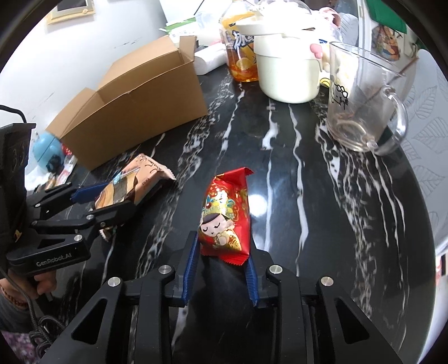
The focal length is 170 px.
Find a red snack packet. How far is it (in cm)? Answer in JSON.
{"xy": [224, 226], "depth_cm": 10.0}
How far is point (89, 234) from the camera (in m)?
0.100
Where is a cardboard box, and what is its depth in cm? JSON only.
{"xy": [150, 92], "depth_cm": 18.0}
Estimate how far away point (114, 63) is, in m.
0.386
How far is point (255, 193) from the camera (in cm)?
15.1
